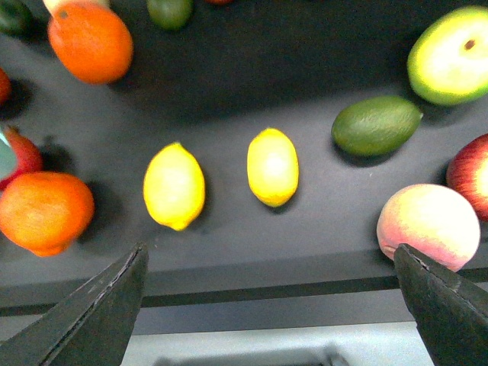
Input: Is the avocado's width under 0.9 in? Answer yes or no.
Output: no
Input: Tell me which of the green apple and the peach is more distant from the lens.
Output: green apple
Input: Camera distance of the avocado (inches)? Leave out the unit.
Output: 10.3
